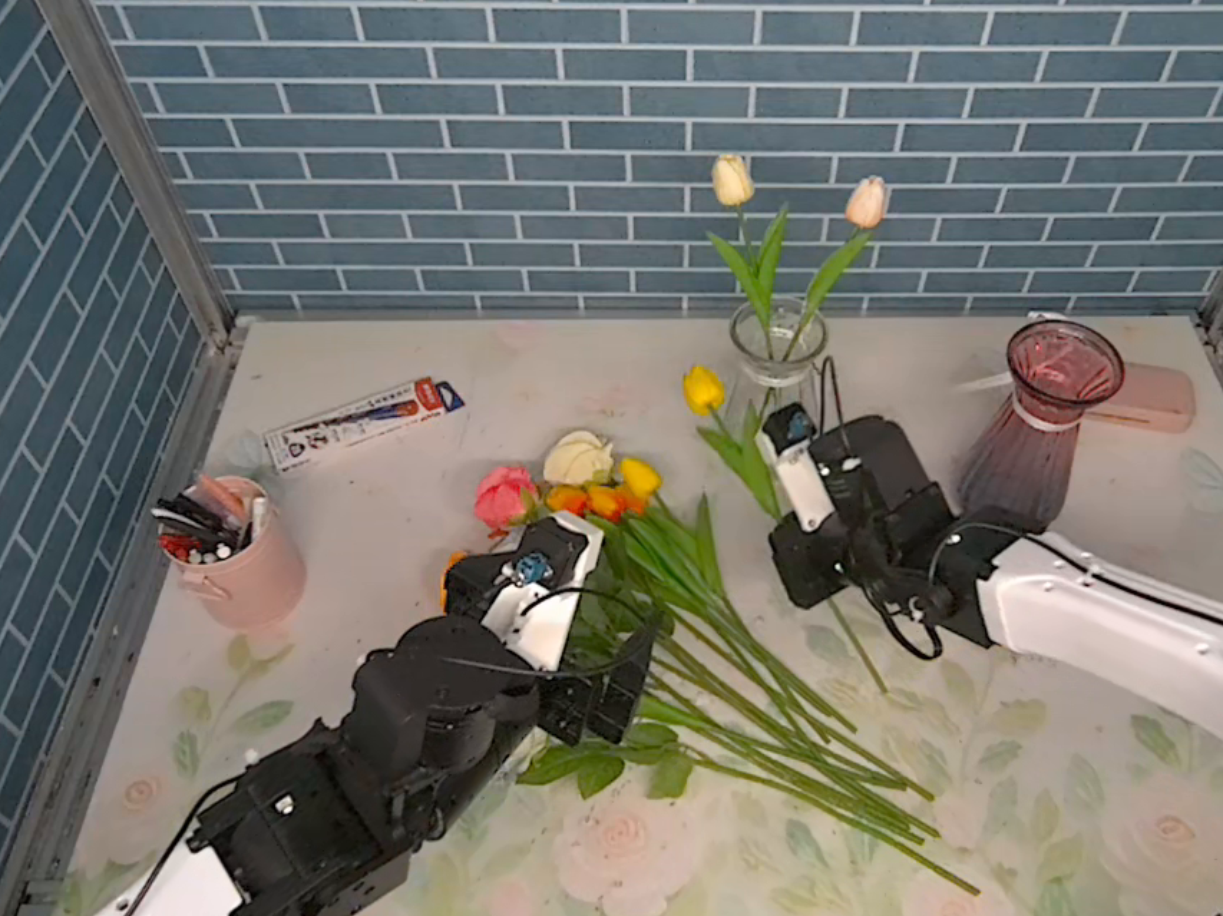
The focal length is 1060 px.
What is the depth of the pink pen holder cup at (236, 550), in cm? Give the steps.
Endpoints: (189, 589), (282, 512)
Actual span ≈ 9.8 cm
Apparent span = √((282 − 189)² + (589 − 512)²) = 121 px
Distance from the camera = focal length × actual span ÷ apparent span = 1060 × 9.8 ÷ 121 = 85.9 cm
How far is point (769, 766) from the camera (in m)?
0.897
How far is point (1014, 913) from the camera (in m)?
0.825
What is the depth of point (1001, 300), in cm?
127.6
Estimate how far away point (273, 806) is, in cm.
52.0
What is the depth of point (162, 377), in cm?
116.7
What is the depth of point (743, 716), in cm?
92.2
